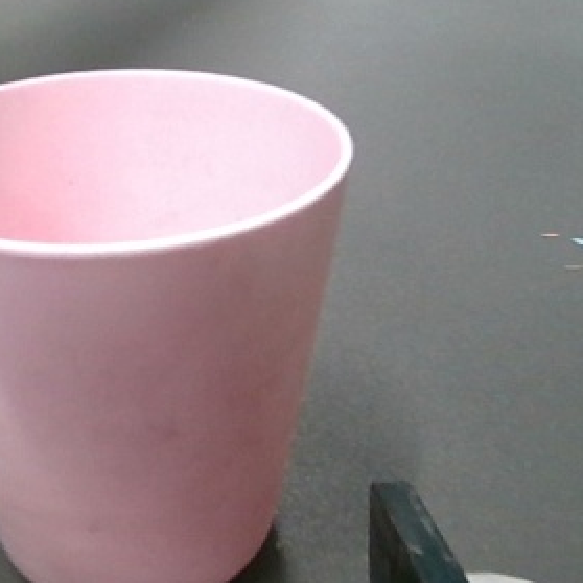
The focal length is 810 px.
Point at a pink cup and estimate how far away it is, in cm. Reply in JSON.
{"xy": [115, 329], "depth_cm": 10.4}
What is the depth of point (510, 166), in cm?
32.7
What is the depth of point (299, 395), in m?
0.138
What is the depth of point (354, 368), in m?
0.209
